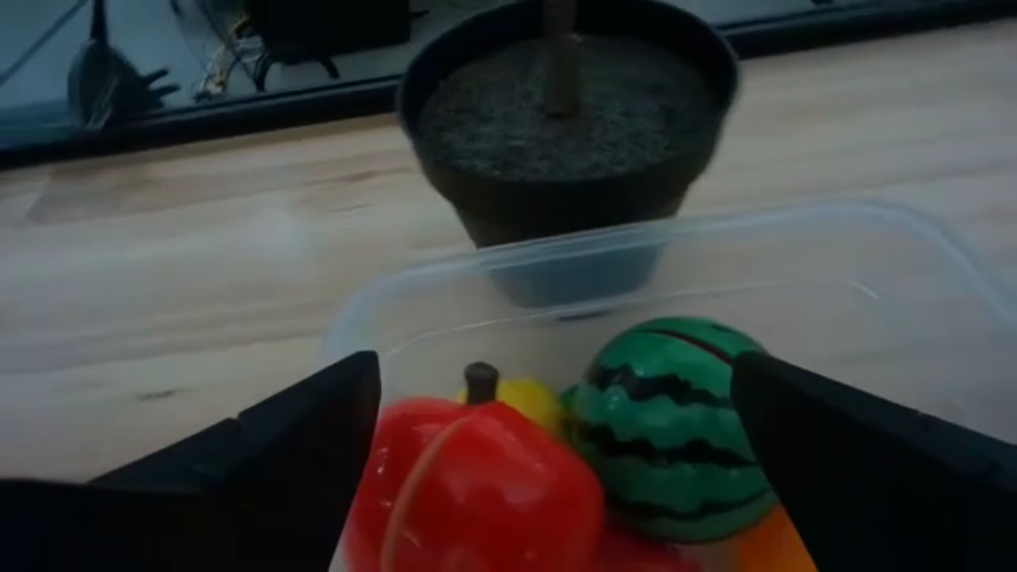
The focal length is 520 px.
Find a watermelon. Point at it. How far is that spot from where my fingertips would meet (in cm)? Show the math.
Where the fingertips would meet: pixel (560, 380), depth ≈ 11.0 cm
Watermelon: pixel (658, 437), depth ≈ 12.0 cm
Ahead = object depth - fingertip depth = 12.0 - 11.0 = 1.0 cm
Right of the fingertips ≈ 2.4 cm
Down from the fingertips ≈ 1.5 cm
Distance = √(ahead² + right² + down²) = √(1.0² + 2.4² + 1.5²) = 3.0 cm
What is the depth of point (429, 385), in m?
0.22
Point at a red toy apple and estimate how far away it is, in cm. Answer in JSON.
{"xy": [479, 501], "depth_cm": 9.7}
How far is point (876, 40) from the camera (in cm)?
34.2
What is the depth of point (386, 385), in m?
0.23
